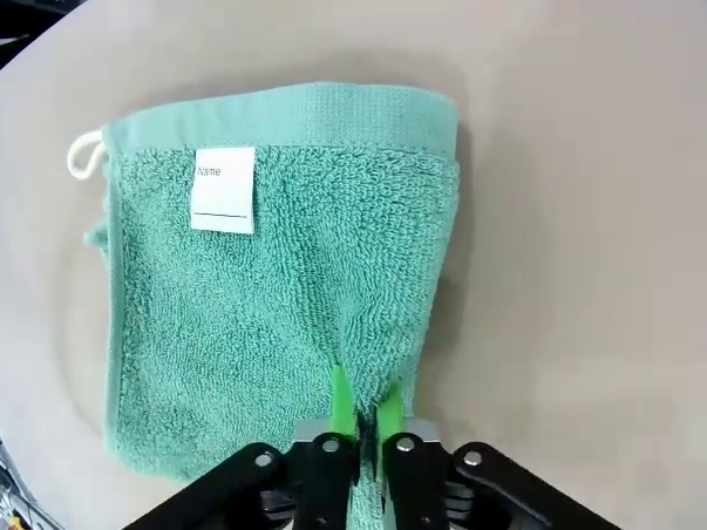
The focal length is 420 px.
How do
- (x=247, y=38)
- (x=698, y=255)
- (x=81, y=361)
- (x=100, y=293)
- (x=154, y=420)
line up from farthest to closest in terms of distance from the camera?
(x=81, y=361), (x=100, y=293), (x=154, y=420), (x=247, y=38), (x=698, y=255)

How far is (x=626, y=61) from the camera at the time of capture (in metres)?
0.107

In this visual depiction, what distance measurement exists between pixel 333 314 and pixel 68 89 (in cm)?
21.5

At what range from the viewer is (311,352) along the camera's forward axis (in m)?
0.146

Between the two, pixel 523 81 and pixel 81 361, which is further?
pixel 81 361

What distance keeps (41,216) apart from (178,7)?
0.182 m

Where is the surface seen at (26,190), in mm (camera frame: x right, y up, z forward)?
(-240, 57, 242)

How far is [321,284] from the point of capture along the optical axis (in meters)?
0.137

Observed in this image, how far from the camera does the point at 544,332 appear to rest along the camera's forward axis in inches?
5.64

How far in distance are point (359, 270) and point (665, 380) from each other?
127 millimetres

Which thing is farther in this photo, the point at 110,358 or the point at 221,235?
the point at 110,358

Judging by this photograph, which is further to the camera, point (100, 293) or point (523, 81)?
point (100, 293)

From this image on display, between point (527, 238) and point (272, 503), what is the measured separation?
0.374 feet

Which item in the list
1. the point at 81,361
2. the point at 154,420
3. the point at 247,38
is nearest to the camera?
the point at 247,38

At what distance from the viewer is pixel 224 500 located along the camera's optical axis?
83mm

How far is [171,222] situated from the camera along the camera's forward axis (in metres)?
0.155

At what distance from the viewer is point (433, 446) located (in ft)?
0.324

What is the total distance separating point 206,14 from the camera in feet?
0.510

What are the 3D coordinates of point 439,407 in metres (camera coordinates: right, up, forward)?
(0.036, -0.059, 0.168)

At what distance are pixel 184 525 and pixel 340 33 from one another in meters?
0.159

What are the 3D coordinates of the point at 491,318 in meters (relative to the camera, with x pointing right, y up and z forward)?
(0.051, -0.019, 0.149)

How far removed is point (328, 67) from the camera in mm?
145

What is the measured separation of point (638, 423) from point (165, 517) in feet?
0.558
